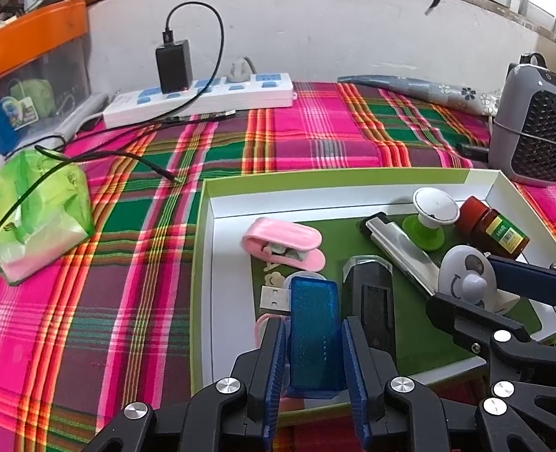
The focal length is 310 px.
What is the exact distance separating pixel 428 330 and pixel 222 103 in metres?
0.335

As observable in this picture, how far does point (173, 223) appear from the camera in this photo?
0.724 feet

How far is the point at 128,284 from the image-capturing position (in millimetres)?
184

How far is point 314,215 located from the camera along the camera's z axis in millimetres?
219

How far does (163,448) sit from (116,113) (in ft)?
1.303

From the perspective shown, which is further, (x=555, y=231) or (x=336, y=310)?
(x=555, y=231)

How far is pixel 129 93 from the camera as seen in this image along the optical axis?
1.268 feet

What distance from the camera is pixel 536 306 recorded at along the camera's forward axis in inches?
6.12

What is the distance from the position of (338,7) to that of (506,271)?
0.553 m

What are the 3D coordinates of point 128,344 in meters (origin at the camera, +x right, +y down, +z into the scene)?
(-0.089, 0.066, 0.154)

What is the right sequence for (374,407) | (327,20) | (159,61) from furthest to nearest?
(327,20) > (159,61) > (374,407)

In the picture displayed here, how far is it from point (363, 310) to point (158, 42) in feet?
1.974

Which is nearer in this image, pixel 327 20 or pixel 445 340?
pixel 445 340

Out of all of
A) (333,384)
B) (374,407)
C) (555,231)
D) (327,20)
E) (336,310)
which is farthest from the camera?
(327,20)

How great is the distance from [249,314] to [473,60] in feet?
2.349

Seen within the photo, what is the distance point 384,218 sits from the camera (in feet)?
0.667

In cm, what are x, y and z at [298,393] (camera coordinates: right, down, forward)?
(0.7, 6.5, 10.7)

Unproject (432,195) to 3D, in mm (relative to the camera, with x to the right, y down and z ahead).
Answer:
(104, -22, 188)

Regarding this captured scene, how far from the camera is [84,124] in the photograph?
0.385 metres

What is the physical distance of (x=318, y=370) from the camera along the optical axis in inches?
4.29

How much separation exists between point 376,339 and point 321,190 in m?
0.114

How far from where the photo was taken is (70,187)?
0.218 metres

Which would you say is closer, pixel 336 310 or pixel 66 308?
pixel 336 310
